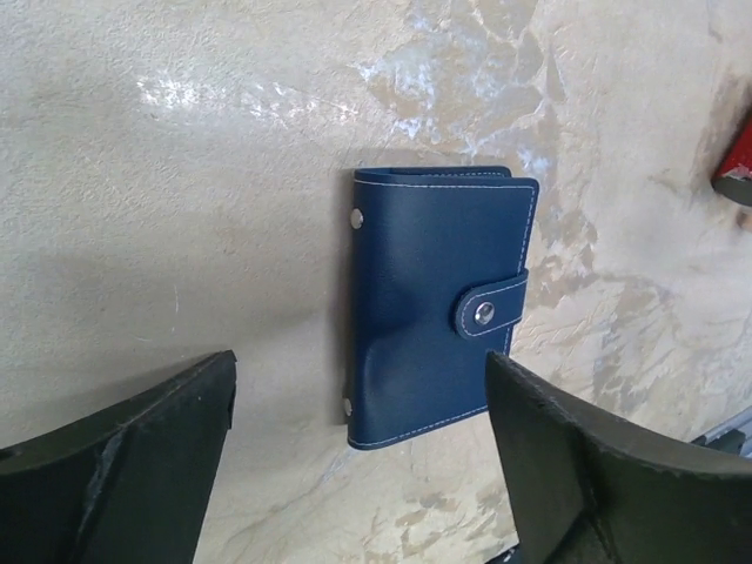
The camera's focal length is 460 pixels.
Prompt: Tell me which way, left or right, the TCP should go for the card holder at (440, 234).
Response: Right

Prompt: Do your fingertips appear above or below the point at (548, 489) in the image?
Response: Above

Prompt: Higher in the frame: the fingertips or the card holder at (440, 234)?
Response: The card holder at (440, 234)

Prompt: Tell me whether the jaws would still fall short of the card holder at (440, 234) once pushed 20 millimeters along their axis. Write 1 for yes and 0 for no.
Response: 1

